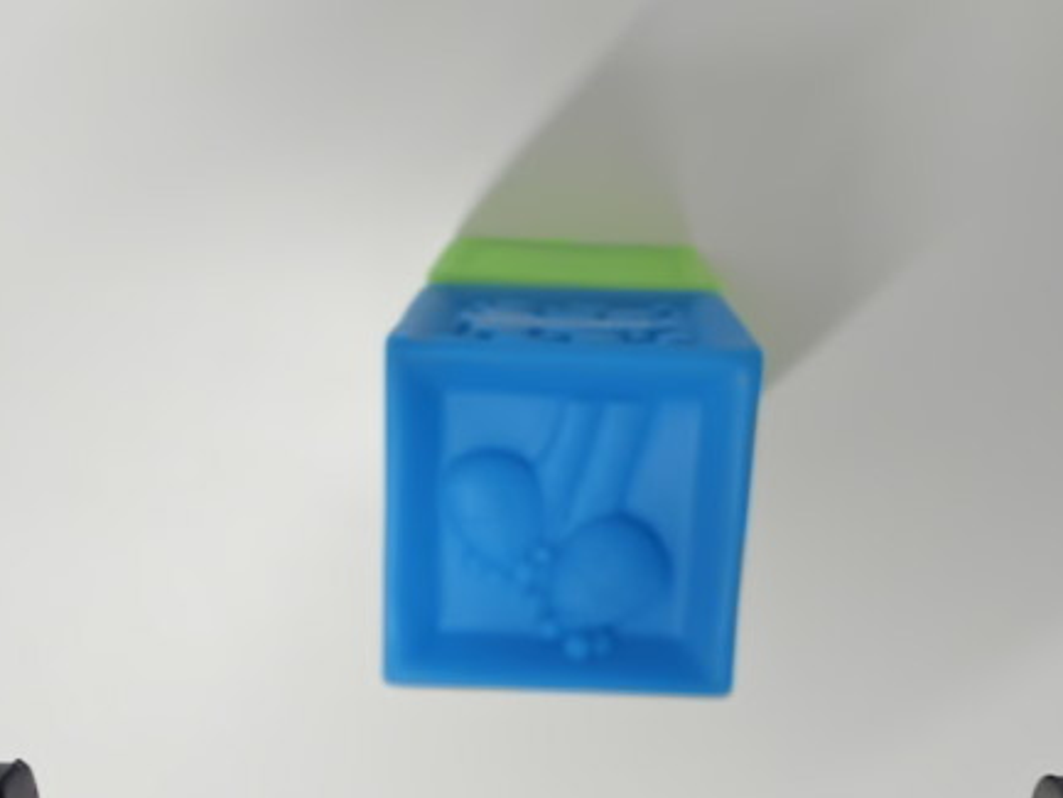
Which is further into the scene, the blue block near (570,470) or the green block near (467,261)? green block
